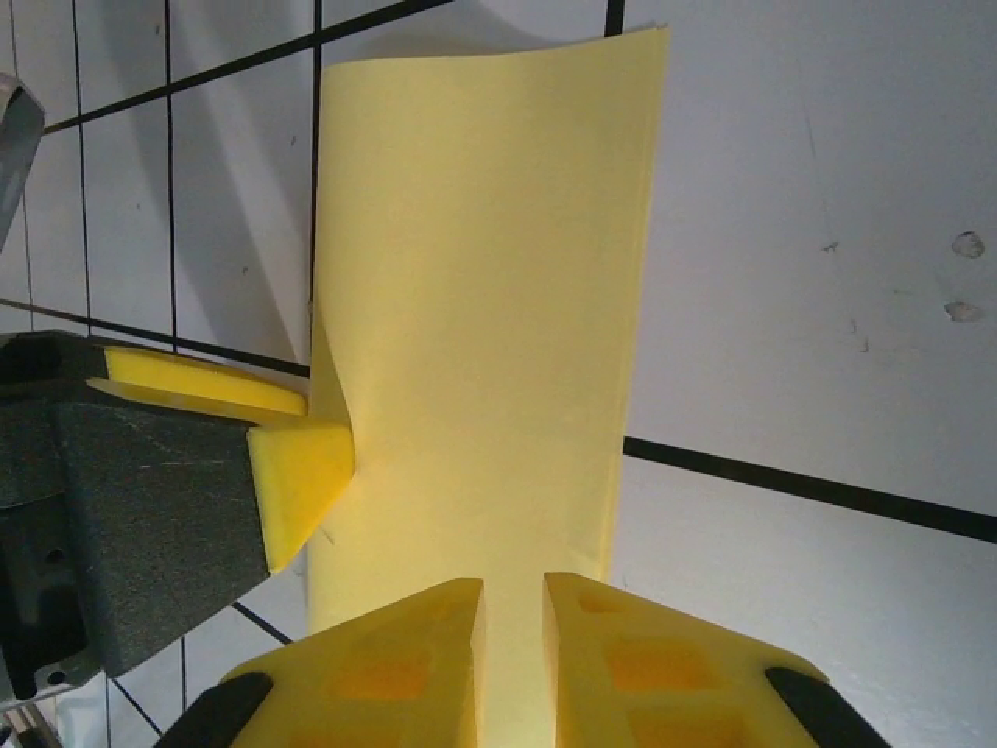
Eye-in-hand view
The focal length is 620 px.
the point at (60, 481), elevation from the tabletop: 8 centimeters
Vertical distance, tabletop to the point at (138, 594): 7 centimeters
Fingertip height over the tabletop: 4 centimeters
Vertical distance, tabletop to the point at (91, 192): 0 centimeters
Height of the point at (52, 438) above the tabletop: 8 centimeters
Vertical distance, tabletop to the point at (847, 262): 0 centimeters
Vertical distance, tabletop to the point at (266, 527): 4 centimeters
